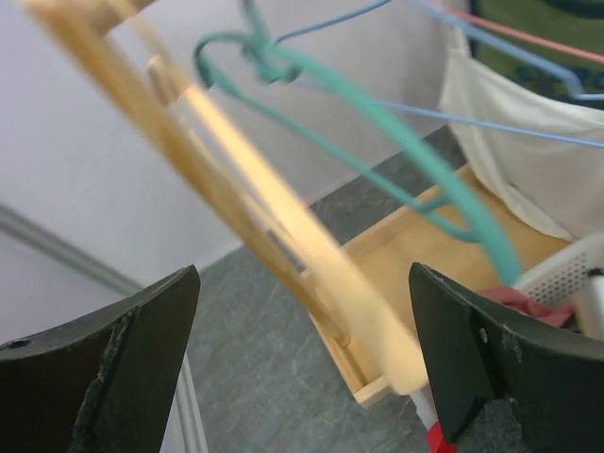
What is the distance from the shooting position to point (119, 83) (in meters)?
0.206

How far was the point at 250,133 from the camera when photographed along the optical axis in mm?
651

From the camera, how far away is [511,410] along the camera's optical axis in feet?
0.245

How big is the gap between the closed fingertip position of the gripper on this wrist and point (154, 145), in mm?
159

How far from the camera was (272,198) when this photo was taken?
8.04 inches

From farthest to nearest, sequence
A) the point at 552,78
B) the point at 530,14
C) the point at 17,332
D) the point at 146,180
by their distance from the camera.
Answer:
the point at 146,180, the point at 17,332, the point at 552,78, the point at 530,14

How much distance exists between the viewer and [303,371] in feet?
2.041

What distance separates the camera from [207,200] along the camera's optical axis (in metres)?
0.294

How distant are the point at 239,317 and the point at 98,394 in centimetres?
66.1

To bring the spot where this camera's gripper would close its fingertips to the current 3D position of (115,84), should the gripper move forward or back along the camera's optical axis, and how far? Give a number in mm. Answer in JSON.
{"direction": "forward", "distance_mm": 57}

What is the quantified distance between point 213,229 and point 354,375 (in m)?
0.413

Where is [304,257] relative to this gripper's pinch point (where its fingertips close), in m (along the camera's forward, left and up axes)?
(0.047, 0.000, 0.003)

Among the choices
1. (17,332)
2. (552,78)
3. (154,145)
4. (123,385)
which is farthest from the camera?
(17,332)

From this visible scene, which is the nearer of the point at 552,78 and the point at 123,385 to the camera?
the point at 123,385

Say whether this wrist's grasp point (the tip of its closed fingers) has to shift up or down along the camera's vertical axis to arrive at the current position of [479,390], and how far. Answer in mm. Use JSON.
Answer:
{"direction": "down", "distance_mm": 20}

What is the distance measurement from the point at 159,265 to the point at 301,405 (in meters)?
0.416

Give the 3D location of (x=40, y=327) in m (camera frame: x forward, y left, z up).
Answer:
(0.536, 0.392, -0.146)

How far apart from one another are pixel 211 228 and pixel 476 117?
53.1 cm

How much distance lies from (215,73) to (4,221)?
0.392 meters

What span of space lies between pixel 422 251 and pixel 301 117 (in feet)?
1.063

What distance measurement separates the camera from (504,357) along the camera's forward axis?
0.077 m

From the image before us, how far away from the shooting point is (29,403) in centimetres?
6.0

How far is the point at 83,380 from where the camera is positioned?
0.242ft

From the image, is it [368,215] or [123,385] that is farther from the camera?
[368,215]

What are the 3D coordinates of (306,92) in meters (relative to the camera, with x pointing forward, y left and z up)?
(0.636, 0.002, 0.234)

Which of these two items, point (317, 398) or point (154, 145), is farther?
point (317, 398)

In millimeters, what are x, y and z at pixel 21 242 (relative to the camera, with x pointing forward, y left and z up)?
(581, 455, -23)
